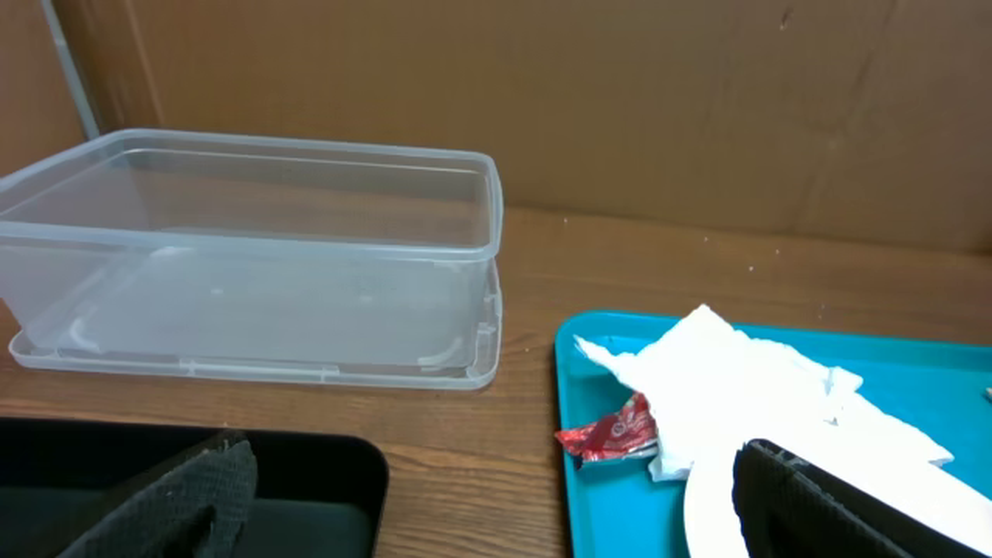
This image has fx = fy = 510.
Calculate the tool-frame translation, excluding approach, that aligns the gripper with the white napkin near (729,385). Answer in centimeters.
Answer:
right by 15, down by 14
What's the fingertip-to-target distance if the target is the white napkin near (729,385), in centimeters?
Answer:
29
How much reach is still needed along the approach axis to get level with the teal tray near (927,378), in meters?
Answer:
0.24
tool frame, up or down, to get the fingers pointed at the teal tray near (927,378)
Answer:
down
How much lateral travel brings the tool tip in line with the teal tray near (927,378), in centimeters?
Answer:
right by 33
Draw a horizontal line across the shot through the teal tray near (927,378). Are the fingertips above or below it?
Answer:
below
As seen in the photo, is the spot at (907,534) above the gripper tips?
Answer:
no
